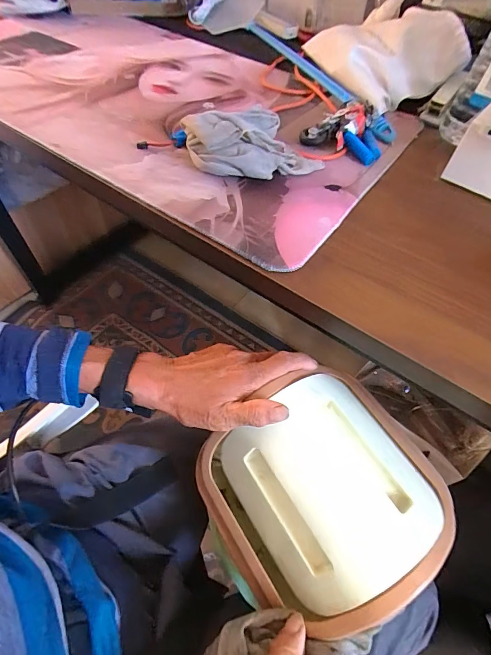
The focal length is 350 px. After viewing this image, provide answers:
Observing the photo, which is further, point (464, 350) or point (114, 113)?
point (114, 113)

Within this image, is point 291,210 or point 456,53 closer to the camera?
point 291,210

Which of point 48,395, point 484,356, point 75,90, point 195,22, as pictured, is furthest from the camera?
point 195,22

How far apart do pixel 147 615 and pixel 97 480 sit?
0.478 feet

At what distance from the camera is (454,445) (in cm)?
63.1

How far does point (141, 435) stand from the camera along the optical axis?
1.506ft

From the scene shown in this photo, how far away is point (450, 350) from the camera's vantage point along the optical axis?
291 mm

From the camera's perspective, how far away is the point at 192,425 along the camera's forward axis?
338 millimetres

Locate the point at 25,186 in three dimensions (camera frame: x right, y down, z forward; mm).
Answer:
(-604, -387, 961)

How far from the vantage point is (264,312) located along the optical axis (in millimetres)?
1314

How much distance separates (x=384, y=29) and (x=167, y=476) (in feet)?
2.397

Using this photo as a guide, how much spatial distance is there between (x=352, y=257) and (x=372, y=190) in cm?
12.2

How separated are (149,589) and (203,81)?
68.9 cm

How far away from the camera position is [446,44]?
1.651ft

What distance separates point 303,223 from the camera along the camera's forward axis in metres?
0.366

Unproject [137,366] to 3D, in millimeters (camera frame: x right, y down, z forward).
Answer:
(-106, 39, 343)

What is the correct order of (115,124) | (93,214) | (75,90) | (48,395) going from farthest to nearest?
(93,214) → (75,90) → (115,124) → (48,395)

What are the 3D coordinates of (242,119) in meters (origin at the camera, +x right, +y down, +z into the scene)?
(-0.003, -0.242, 0.407)

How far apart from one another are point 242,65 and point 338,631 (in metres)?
0.754

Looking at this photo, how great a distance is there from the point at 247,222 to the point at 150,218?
0.113 metres

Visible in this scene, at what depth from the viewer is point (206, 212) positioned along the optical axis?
36.6 centimetres

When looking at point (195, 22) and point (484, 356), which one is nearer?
point (484, 356)

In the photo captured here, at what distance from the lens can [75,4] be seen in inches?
25.98
